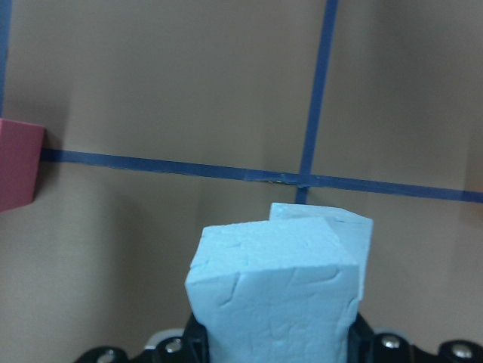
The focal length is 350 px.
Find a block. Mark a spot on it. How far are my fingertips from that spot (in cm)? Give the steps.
Where the fingertips would meet: pixel (270, 308), depth ≈ 16.0 cm
Block: pixel (20, 138), depth ≈ 23.2 cm
Ahead = object depth − fingertip depth = 23.2 − 16.0 = 7.2 cm
Right of the fingertips ≈ -16.1 cm
Down from the fingertips ≈ -8.7 cm
Straight-line distance = √(ahead² + right² + down²) = √(7.2² + (-16.1)² + (-8.7)²) = 19.7 cm
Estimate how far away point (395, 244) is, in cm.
31.2
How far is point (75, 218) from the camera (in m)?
0.27
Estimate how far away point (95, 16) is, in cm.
26.5
